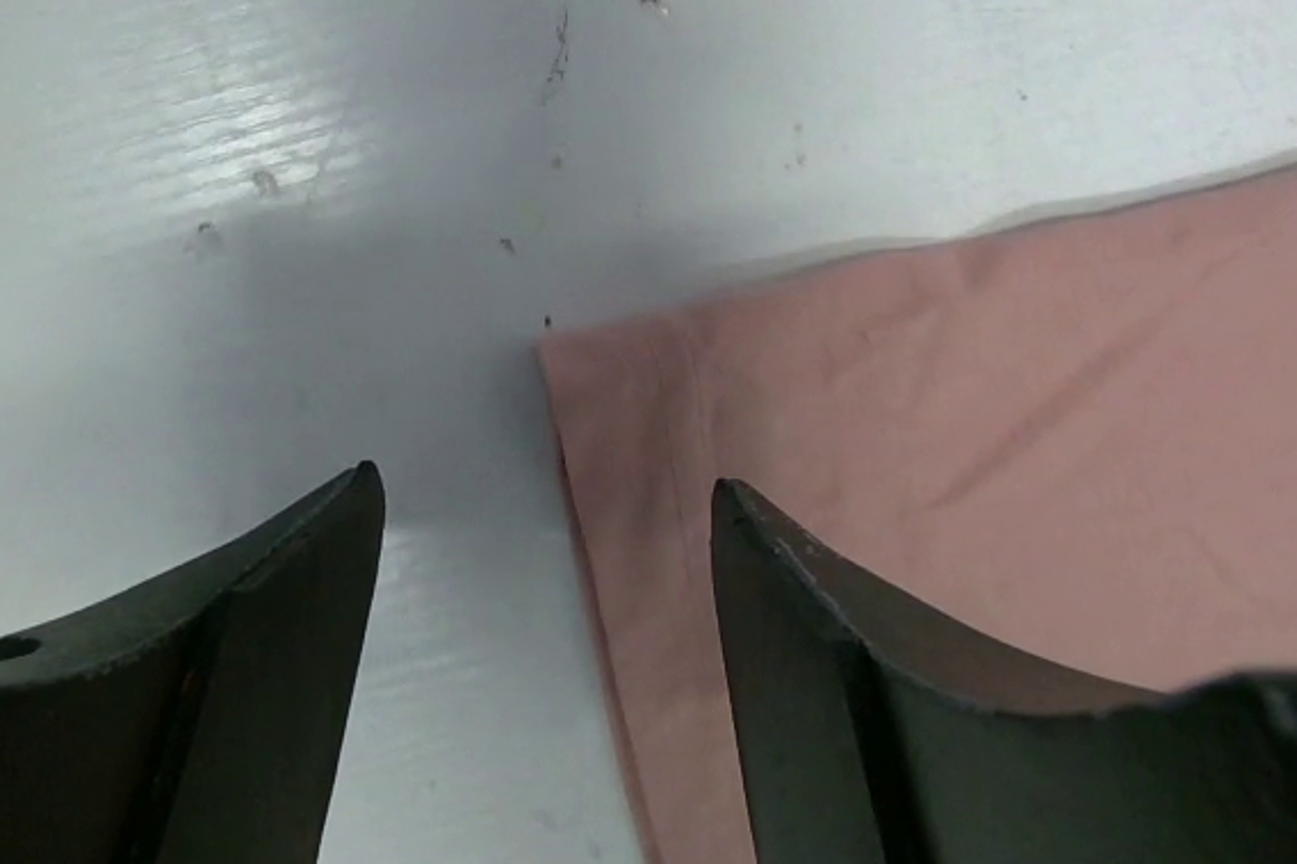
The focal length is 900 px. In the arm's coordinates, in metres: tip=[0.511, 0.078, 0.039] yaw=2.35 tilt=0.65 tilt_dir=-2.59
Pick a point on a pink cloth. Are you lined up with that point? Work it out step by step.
Pink cloth: pixel (1047, 427)
Spot straight below the gripper: (531, 455)
Offset right in the image ≈ 0.110 m
Offset up in the image ≈ 0.001 m
Image right, in the arm's axes = (cos(yaw), sin(yaw)) = (cos(2.35), sin(2.35)) = (-0.703, 0.711)
Image up, in the arm's axes = (-sin(yaw), cos(yaw)) = (-0.711, -0.703)
Move = offset right * image right + offset up * image up = 0.110 * (-0.703, 0.711) + 0.001 * (-0.711, -0.703) = (-0.078, 0.078) m
Target = tip + move = (0.511, 0.078) + (-0.078, 0.078) = (0.433, 0.156) m
Distance to move = sqrt((-0.078)^2 + 0.078^2) = 0.110 m
Lined up (within 0.02 m)? 0.110 >= 0.02, so no
